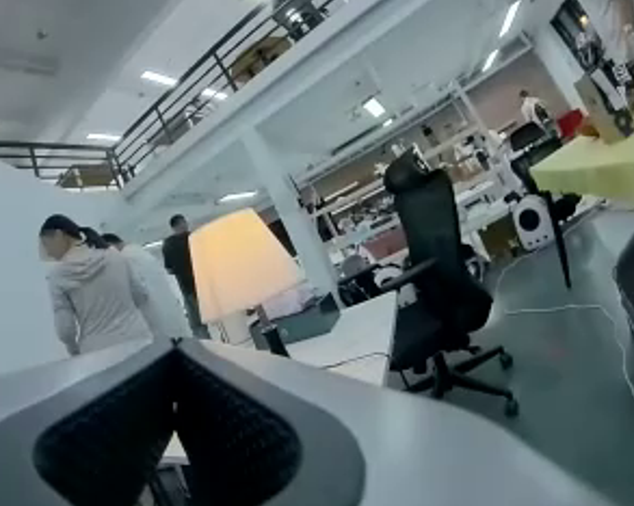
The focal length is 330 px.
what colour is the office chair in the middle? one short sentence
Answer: The office chair is black.
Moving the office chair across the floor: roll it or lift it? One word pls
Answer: Roll
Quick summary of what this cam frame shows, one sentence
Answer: A tilted wrist-camera view of a busy open workspace with a lamp, desks, an office chair, a few people and a railed upper level, with dark gripper fingers at the bottom.
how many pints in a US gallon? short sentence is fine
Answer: There are 8 US pints in a US gallon.
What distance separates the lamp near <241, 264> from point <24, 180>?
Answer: About 2.45 m
